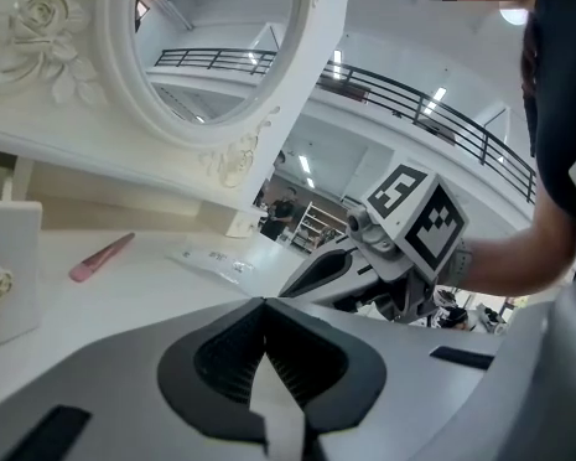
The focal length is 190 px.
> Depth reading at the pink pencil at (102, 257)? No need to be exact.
13 centimeters from the camera.
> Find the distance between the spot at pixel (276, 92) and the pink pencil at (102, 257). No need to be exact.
Approximately 56 centimeters.
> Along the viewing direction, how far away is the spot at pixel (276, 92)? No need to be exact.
46 centimeters.
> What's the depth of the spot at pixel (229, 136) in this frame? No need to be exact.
40 centimeters.
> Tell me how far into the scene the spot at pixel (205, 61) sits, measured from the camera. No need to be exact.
The camera is 327 centimeters from the spot at pixel (205, 61).
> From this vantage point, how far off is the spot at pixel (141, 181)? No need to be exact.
16 centimeters or so.
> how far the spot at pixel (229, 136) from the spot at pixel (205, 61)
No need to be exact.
Close to 523 centimeters.
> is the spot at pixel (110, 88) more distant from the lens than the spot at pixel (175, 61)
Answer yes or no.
no
